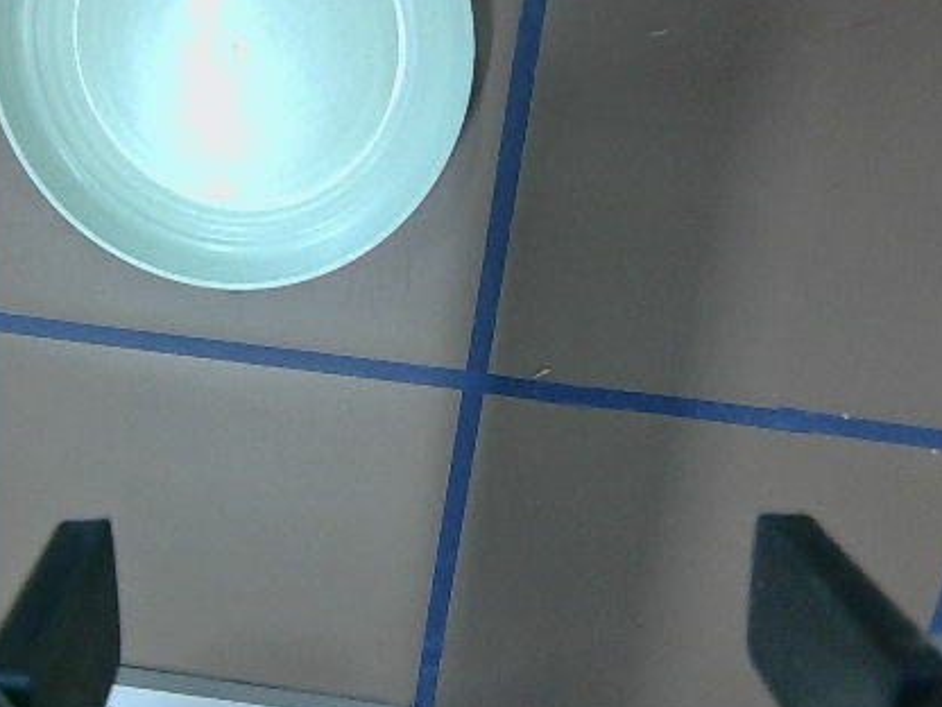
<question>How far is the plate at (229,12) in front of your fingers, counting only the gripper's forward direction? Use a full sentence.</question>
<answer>Along where the gripper points, the separation between its tips and the plate at (229,12) is 29.3 centimetres.</answer>
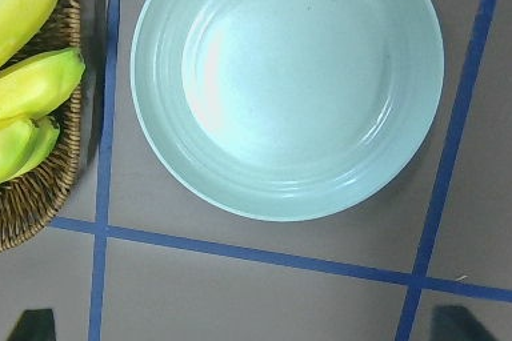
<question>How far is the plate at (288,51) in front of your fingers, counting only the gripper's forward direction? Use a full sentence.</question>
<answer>Along where the gripper points, the separation between its tips and the plate at (288,51) is 26.7 centimetres.</answer>
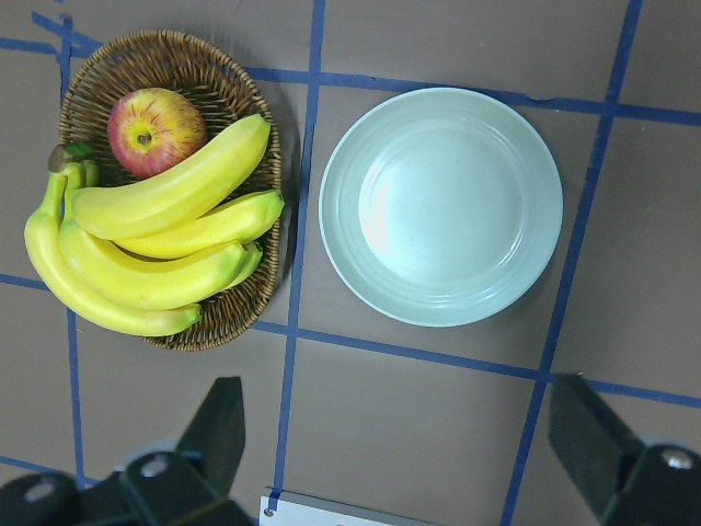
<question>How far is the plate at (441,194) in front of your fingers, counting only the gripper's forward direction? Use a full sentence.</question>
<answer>Along where the gripper points, the separation between its tips and the plate at (441,194) is 28.7 centimetres.</answer>
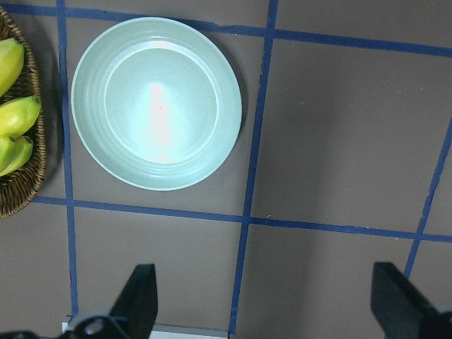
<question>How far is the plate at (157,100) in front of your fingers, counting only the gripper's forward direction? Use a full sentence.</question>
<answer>Along where the gripper points, the separation between its tips and the plate at (157,100) is 28.9 centimetres.</answer>
